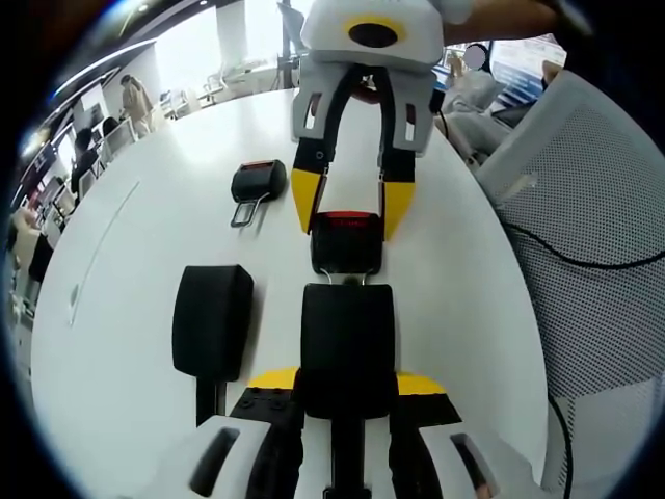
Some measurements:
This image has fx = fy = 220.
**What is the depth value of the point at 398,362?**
128 millimeters

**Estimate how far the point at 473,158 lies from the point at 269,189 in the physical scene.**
937 millimeters

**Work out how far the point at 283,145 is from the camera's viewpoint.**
265 millimeters

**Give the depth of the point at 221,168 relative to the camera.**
240 millimeters

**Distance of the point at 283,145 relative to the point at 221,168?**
91 millimeters

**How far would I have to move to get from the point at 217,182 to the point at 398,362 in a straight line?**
267 millimeters

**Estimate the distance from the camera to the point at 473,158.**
750 millimeters

